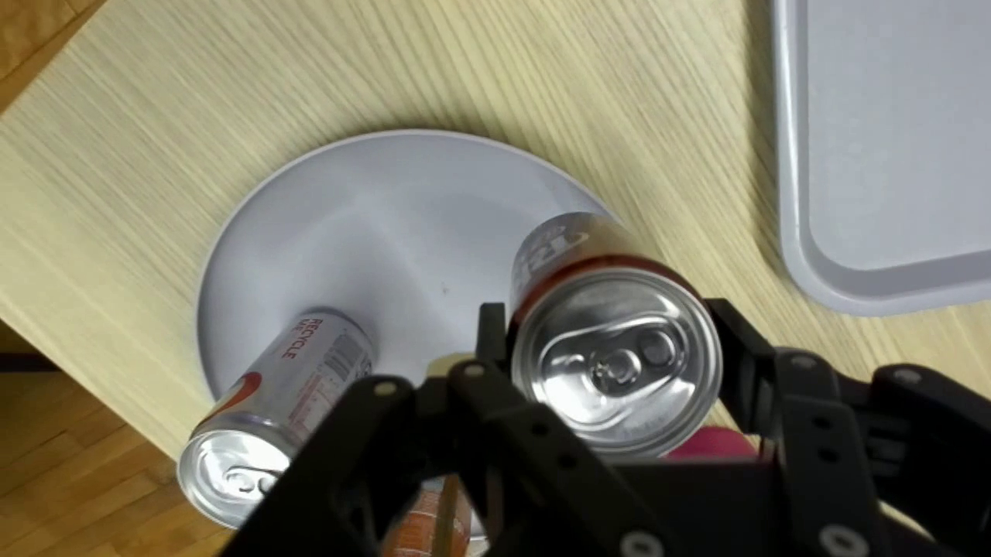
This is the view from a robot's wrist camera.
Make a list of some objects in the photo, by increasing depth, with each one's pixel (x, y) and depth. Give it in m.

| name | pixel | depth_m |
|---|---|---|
| gray plastic tray | [884, 106] | 0.269 |
| round gray plate | [406, 234] | 0.300 |
| pink object | [708, 441] | 0.338 |

